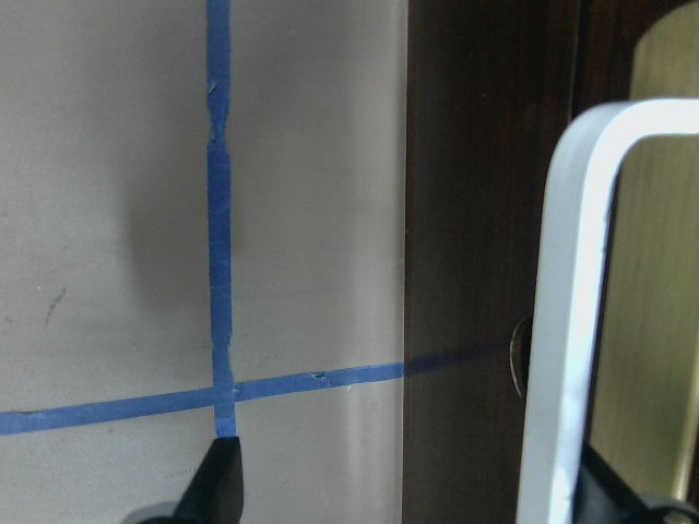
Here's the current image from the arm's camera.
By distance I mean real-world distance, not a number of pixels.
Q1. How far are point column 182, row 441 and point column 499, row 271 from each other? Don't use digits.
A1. one hundred seventy-five millimetres

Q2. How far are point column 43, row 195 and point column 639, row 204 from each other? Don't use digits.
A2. two hundred seventeen millimetres

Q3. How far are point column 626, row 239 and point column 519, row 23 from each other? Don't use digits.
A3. eighty-five millimetres

